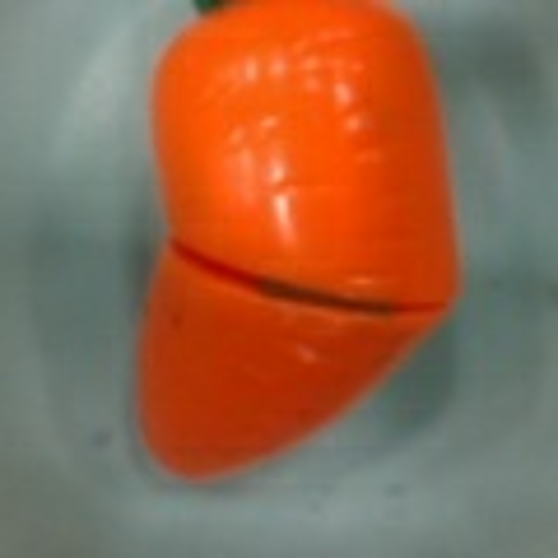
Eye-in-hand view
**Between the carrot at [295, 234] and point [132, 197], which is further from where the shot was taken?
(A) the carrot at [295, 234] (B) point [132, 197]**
(B)

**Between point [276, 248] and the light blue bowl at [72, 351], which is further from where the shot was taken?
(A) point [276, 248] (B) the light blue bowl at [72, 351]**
(B)

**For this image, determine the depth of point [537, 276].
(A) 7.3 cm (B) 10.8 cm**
(B)

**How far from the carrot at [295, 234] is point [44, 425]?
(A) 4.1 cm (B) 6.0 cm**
(B)

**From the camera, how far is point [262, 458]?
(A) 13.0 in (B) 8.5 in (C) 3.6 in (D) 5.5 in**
(C)

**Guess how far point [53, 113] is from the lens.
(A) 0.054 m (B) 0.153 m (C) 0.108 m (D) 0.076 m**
(C)

